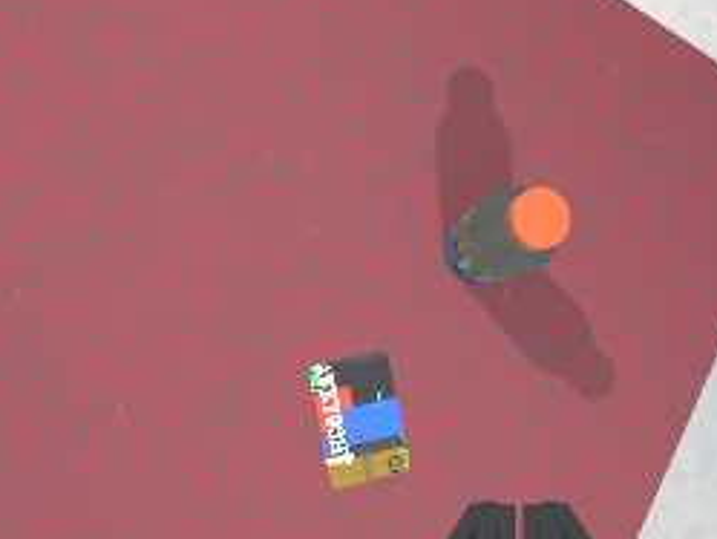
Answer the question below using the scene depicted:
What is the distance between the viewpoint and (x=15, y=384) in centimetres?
44.2

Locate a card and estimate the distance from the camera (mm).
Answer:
(358, 419), 438 mm

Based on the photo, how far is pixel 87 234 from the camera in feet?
1.470

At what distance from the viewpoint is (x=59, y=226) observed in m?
0.449

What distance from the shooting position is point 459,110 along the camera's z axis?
0.453 metres

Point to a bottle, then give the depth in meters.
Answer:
(493, 237), 0.318 meters

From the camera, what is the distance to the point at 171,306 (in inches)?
17.51

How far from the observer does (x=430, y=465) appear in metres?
0.436

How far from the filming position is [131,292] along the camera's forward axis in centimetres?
44.6

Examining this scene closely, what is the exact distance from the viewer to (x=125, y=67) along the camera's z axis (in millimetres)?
455
